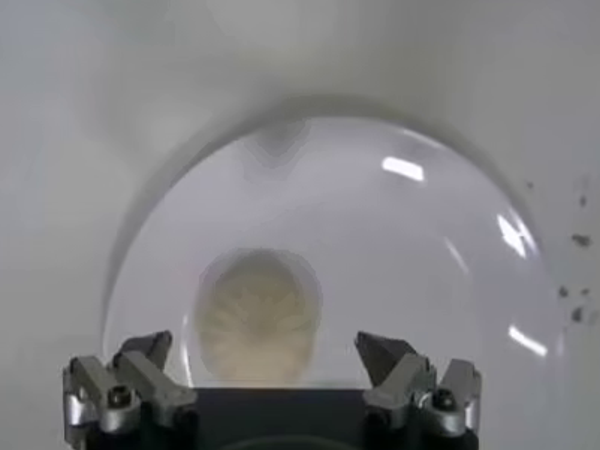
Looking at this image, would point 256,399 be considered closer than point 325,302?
Yes

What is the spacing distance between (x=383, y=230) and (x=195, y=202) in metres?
0.14

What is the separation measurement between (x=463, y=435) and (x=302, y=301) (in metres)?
0.21

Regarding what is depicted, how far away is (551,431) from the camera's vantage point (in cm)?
38.5

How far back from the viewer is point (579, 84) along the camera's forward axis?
0.40 metres

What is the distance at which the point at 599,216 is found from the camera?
401 millimetres

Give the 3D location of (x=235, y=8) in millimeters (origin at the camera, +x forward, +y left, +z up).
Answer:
(359, 48, 158)

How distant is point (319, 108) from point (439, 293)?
160 mm

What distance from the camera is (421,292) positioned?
14.54 inches

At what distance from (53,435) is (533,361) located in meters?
0.34

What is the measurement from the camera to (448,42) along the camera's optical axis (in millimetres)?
386

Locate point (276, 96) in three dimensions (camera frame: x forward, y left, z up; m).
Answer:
(0.361, 0.018, 0.093)

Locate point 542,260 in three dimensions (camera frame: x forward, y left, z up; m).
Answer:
(0.372, -0.170, -0.026)

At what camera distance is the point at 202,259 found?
1.108ft

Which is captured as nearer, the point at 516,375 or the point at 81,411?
the point at 81,411

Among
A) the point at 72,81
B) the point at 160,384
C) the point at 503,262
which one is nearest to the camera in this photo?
the point at 160,384

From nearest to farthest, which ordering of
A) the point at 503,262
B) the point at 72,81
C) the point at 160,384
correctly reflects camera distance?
the point at 160,384, the point at 72,81, the point at 503,262

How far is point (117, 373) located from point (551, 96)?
0.37 metres

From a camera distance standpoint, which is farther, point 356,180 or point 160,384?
point 356,180

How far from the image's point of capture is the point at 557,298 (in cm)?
37.6

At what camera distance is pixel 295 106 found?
364 millimetres

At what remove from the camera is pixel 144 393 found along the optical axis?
152 mm
